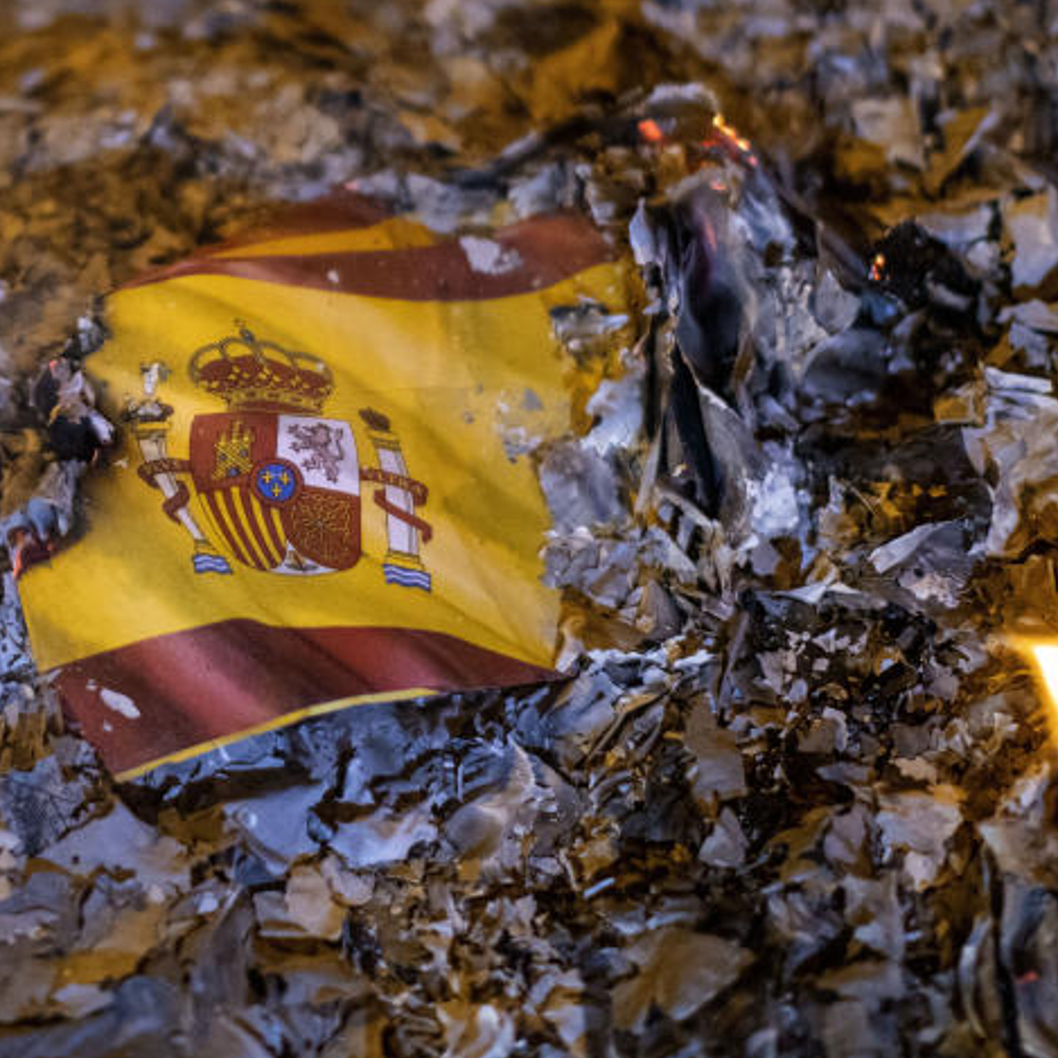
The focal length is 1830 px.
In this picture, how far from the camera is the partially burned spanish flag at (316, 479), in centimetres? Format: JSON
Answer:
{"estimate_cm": 36.1}
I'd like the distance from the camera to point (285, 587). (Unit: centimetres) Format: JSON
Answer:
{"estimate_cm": 35.5}
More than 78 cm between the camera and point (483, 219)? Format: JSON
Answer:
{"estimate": false}
